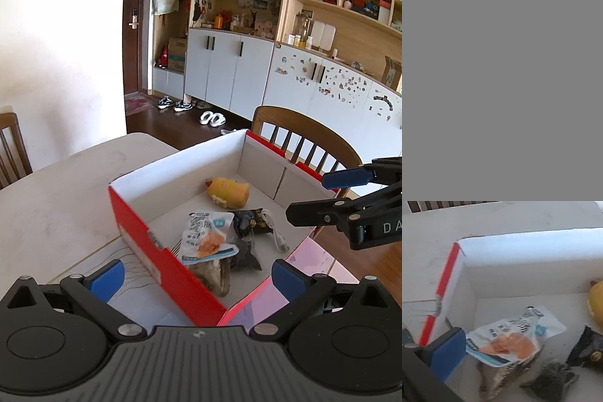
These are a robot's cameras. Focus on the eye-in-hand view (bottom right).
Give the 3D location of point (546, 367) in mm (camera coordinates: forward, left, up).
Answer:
(309, -48, -75)

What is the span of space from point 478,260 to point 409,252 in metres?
0.247

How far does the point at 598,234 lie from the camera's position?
0.314 meters

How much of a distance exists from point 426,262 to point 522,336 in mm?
294

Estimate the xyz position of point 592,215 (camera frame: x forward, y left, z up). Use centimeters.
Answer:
(51.5, -17.6, 17.0)

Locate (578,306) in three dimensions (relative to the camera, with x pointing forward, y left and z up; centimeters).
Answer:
(37.4, -10.3, -0.8)

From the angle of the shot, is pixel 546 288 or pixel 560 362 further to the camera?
pixel 546 288

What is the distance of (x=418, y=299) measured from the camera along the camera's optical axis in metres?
0.451

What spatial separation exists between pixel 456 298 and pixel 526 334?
98 mm

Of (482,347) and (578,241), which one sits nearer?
(482,347)

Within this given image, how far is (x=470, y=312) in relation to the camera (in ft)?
1.264

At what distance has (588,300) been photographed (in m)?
0.346

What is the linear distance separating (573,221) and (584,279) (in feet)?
0.622

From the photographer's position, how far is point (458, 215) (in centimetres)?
60.7

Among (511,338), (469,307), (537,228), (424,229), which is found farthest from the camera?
(424,229)

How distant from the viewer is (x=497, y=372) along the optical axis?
0.296 meters

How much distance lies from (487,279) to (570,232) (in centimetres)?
13.4

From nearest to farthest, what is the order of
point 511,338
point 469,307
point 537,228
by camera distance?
point 511,338, point 469,307, point 537,228

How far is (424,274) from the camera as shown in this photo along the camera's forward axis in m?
0.492

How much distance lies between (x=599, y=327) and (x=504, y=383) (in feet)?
0.466

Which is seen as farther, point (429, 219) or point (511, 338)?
point (429, 219)

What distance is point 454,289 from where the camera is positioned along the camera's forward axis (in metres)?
0.328

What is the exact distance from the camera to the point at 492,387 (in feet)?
0.966
